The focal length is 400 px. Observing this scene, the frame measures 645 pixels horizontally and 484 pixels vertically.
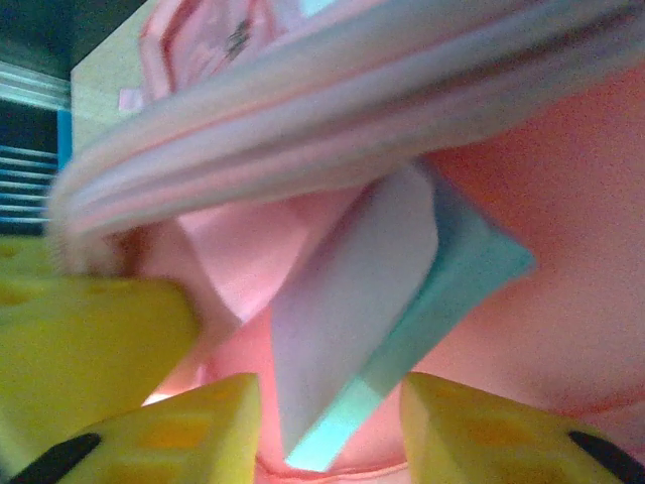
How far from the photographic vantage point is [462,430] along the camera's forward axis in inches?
2.56

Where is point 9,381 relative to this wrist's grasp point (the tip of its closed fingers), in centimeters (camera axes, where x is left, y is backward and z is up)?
(4.8, 3.5, 1.4)

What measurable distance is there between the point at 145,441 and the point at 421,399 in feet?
0.163

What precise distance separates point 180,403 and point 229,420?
0.039 ft

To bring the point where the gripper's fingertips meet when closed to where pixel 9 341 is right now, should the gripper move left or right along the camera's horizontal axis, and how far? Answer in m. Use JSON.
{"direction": "left", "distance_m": 0.049}

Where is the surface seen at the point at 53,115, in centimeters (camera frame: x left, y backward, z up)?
(45.4, -65.6, 22.0)

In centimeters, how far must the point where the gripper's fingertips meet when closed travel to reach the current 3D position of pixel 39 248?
7.8

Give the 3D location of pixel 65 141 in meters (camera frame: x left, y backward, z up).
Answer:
(0.429, -0.646, 0.173)

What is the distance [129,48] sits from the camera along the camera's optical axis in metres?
0.479

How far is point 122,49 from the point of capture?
0.491 meters

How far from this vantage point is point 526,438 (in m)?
0.062

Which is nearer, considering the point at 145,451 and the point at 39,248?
the point at 145,451

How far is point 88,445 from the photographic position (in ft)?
0.199

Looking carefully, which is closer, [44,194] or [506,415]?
[506,415]

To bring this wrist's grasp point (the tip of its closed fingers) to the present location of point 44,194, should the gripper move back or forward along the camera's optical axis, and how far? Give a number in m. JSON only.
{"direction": "forward", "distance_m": 0.552}

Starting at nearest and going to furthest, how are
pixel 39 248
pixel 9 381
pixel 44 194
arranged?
pixel 9 381 → pixel 39 248 → pixel 44 194

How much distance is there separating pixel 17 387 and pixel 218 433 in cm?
3.1

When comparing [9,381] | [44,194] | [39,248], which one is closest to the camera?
[9,381]

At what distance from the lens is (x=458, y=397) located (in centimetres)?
7.5

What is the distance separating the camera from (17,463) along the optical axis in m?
0.065

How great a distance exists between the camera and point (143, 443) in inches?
2.54

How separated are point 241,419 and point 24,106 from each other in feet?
2.508

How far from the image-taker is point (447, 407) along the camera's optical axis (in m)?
0.071

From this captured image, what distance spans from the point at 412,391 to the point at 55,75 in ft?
2.520

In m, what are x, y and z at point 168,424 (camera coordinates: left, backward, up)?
(0.028, -0.071, -0.032)

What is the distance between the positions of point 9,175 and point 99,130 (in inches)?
7.97
